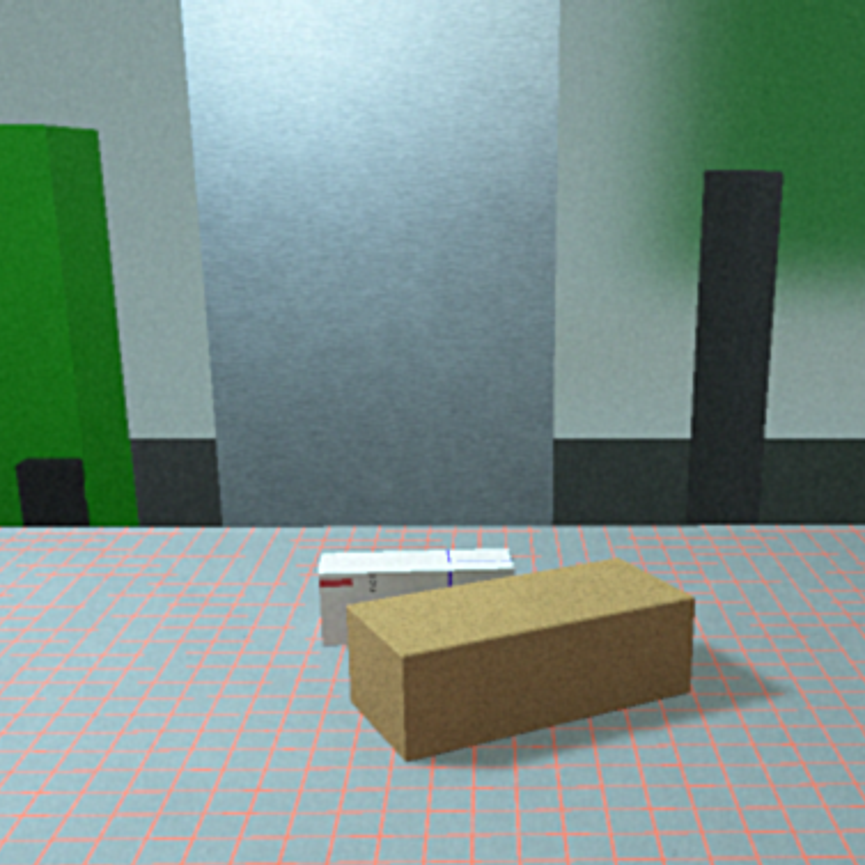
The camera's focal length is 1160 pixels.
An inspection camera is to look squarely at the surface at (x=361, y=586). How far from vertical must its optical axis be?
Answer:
90°
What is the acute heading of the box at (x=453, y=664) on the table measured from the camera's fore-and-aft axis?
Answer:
66°
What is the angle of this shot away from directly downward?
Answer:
78°
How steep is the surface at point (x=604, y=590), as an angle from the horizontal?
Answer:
0°
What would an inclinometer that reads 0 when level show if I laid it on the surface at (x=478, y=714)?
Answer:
90°
